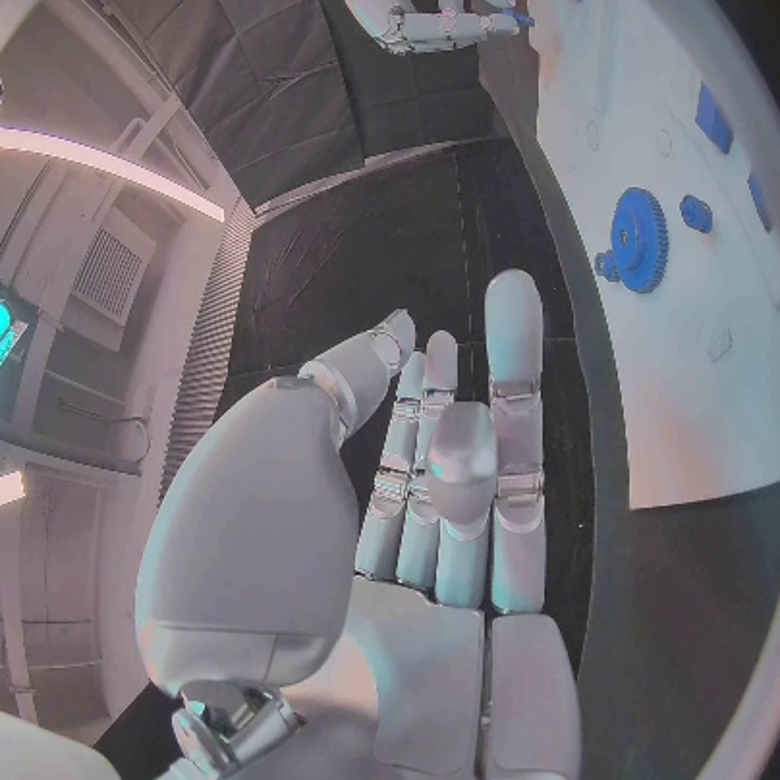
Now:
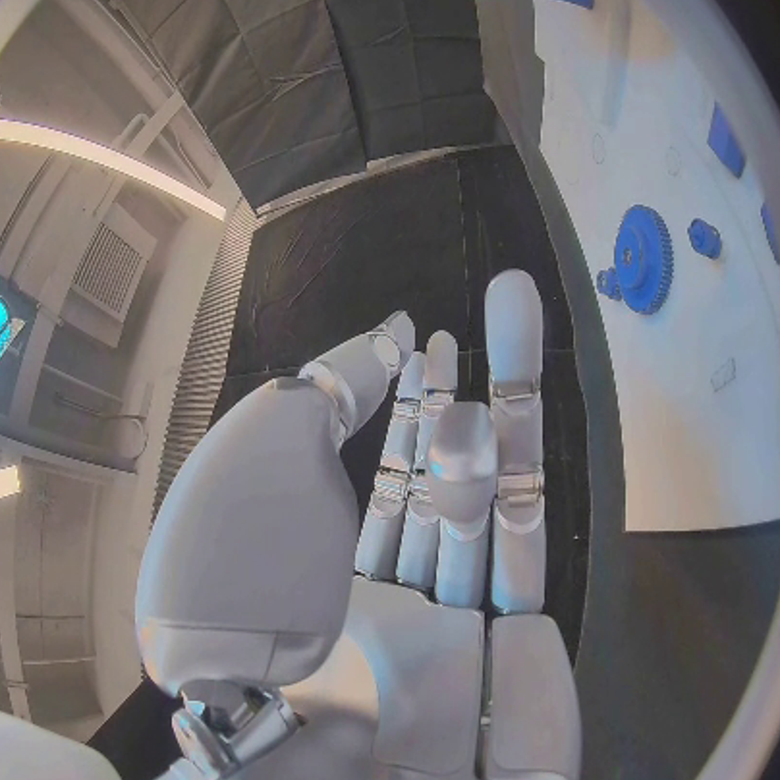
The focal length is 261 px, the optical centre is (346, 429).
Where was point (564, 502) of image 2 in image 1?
[567, 492]
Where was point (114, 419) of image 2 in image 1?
[117, 423]
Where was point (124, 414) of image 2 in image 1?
[127, 417]
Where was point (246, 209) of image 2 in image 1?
[244, 209]
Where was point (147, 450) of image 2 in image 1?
[151, 452]
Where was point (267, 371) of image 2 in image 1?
[268, 370]
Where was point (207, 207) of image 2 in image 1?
[206, 209]
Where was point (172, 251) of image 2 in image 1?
[172, 254]
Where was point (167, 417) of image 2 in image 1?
[169, 419]
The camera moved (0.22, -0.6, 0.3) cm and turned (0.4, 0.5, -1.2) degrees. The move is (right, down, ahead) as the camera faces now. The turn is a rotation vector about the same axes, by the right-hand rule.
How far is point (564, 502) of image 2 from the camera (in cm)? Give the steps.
Same point in image 1: (567, 492)
Lens distortion: too large to triangulate
Depth by eye: about 54.0 cm
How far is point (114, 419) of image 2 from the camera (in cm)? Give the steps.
Same point in image 1: (117, 423)
Lens distortion: too large to triangulate
Depth by eye: about 155.0 cm
